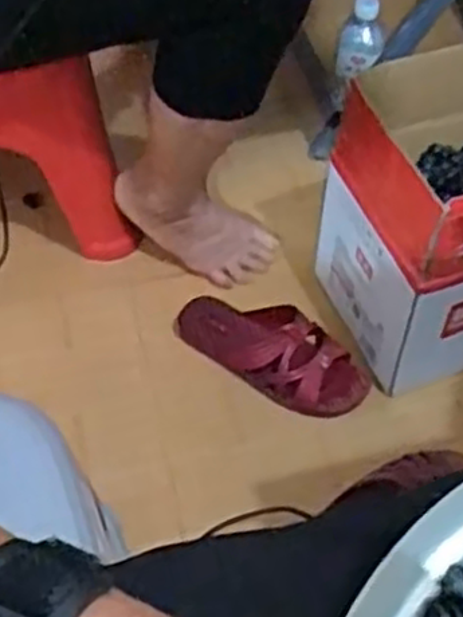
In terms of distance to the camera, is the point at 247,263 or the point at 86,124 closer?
the point at 86,124

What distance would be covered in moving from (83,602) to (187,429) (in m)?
0.74

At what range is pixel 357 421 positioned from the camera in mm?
977

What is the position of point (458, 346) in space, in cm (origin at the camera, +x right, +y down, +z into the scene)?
(25.2, 4.2, 96.1)

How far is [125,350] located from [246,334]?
0.508ft

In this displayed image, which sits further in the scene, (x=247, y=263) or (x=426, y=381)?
(x=247, y=263)

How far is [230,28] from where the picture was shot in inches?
32.40

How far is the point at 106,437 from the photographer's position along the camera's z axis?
100.3 cm

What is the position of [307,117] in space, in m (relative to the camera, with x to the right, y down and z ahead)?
(0.109, -0.274, 1.240)

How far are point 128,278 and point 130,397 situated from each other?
0.17 m

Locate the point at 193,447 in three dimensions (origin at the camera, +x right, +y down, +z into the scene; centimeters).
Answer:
(-4.0, 15.3, 99.2)

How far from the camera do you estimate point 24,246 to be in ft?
3.71

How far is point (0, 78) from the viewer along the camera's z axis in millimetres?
857

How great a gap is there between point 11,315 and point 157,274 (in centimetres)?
18.2

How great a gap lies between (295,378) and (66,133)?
36.5 cm

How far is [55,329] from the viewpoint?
1078 mm

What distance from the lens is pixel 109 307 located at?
1.10 metres

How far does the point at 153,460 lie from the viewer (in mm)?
989

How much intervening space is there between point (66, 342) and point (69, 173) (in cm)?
20.4

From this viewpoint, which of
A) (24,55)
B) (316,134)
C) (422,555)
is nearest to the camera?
(422,555)

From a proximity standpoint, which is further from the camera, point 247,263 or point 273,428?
point 247,263

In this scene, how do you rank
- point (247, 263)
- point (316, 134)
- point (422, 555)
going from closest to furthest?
point (422, 555)
point (247, 263)
point (316, 134)

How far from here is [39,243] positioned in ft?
3.73
